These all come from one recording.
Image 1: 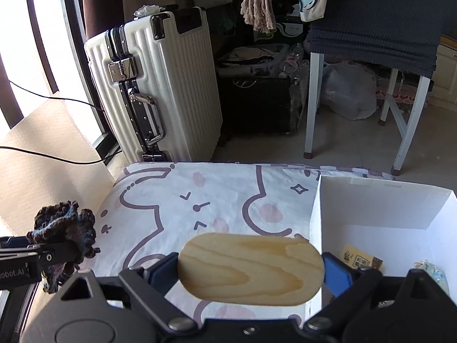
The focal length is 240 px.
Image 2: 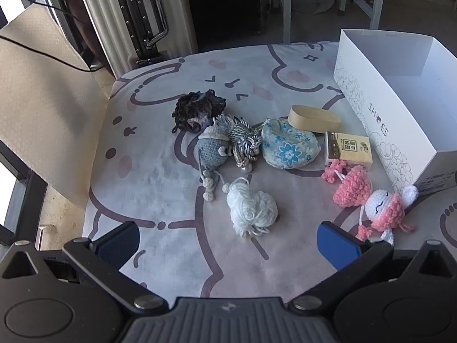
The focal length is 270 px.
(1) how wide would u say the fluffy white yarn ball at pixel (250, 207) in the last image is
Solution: The breadth of the fluffy white yarn ball at pixel (250, 207) in the last image is about 6.0 cm.
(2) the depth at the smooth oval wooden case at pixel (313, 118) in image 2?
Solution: The distance from the camera to the smooth oval wooden case at pixel (313, 118) in image 2 is 40.1 cm.
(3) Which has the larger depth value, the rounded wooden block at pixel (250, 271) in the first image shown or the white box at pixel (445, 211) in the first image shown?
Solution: Comparing how far the rounded wooden block at pixel (250, 271) in the first image shown and the white box at pixel (445, 211) in the first image shown are from the camera, the farther is the white box.
